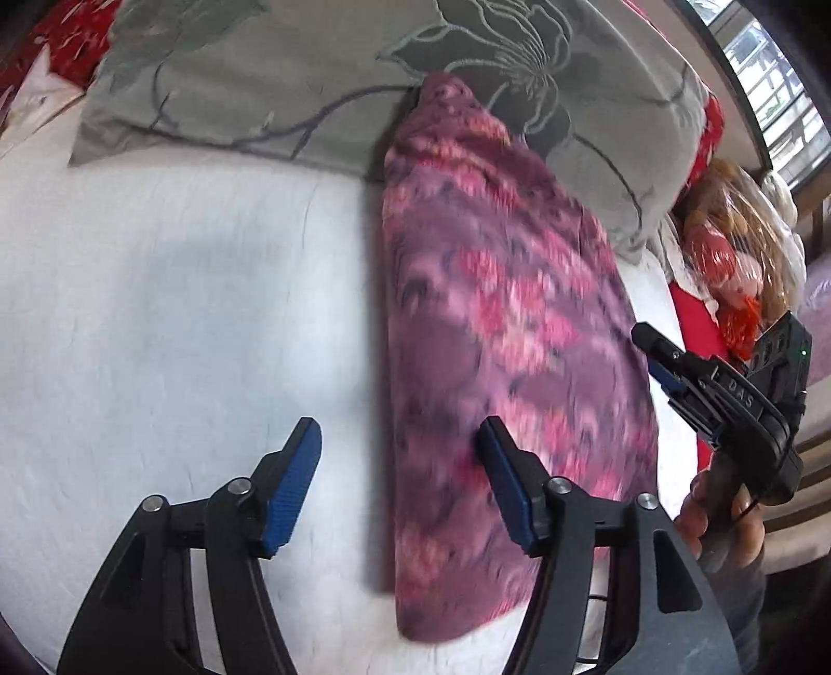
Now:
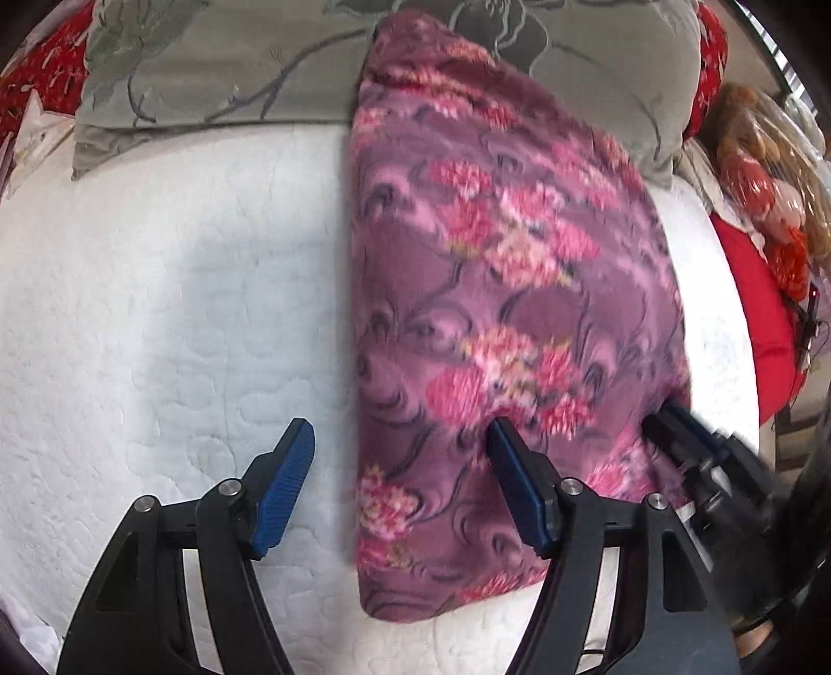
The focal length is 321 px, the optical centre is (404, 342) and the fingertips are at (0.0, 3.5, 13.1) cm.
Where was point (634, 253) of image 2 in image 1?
[605, 331]
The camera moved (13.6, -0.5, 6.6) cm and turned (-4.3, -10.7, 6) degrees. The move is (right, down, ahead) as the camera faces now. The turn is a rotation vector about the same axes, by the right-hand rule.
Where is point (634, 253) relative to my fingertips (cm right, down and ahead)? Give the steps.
In image 1: (605, 331)
Lens distortion: too large to triangulate
Depth by eye ~ 14.1 cm
Right of the camera ~ 12.9 cm
Down from the camera ~ -5.0 cm
Offset = (right, down, depth) - fingertips = (12.9, -5.0, 14.1) - (0.0, 3.5, 13.1) = (12.9, -8.5, 1.0) cm
Between the fingers? no
